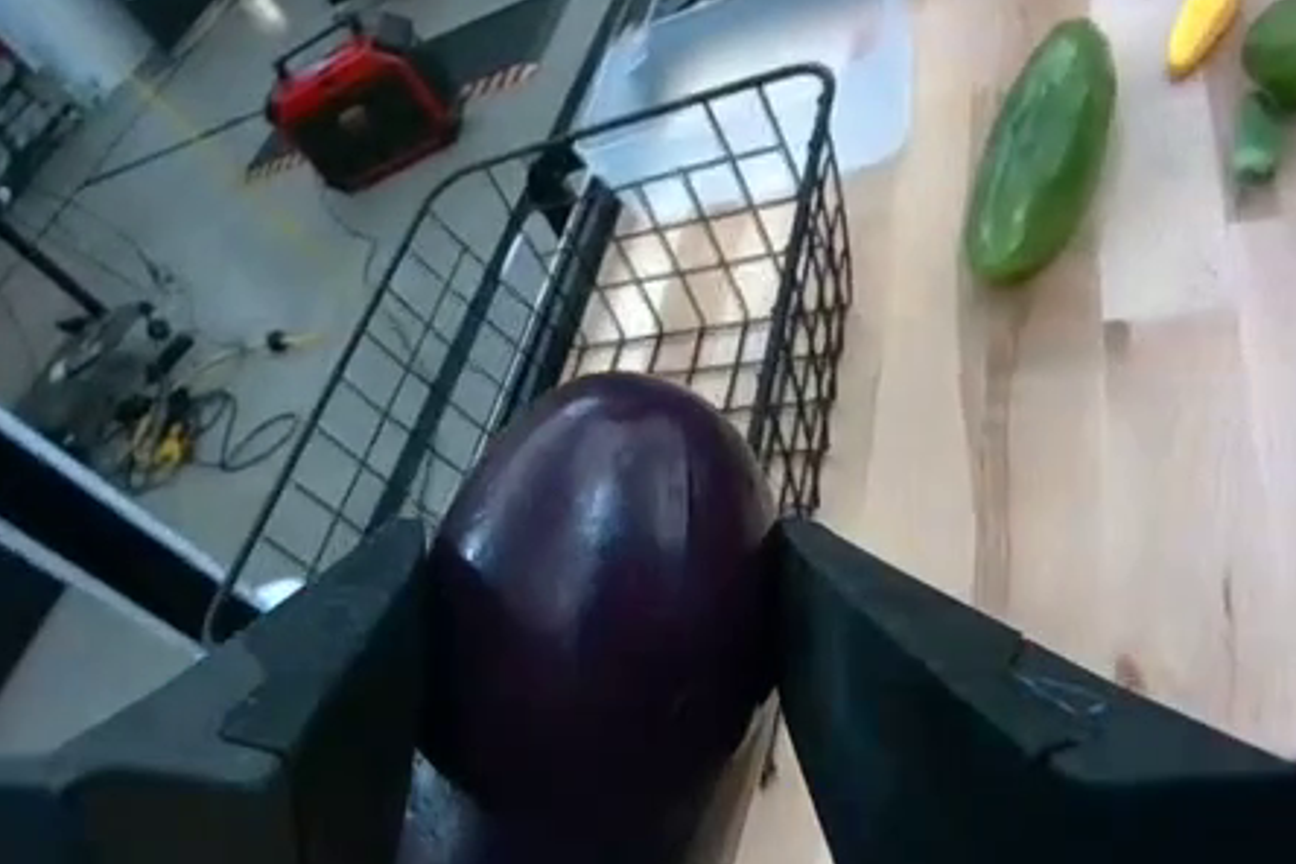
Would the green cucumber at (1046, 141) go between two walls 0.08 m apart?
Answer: yes
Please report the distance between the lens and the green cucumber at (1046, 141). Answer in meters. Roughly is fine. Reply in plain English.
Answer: It's roughly 0.42 m from the lens.
